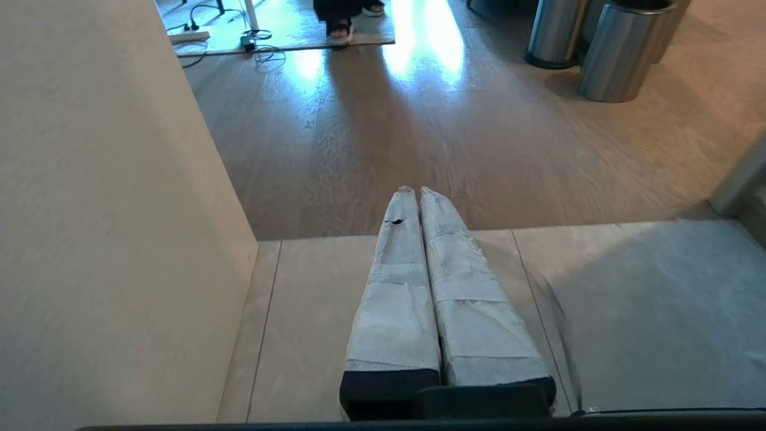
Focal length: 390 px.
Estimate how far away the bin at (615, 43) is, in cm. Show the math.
Real span ≈ 22.2 cm
Edge pixels: (593, 36), (655, 58)
Span in pixels = √((655 - 593)² + (58 - 36)²) = 66 px
Depth = focal length × real span / span in pixels = 390 × 22.2 / 66 = 131.2 cm
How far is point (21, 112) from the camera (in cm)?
36.8
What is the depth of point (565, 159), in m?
1.215
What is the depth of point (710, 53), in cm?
166.5
